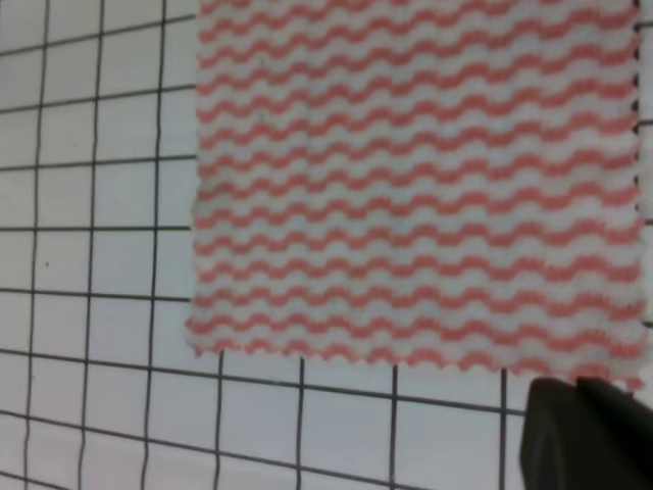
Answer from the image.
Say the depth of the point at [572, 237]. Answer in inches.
The depth is 9.9 inches.
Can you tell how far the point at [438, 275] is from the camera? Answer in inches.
10.6 inches from the camera.
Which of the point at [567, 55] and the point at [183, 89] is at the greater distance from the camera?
The point at [183, 89] sits farther back.
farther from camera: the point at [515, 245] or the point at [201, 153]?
The point at [201, 153], it's more distant.
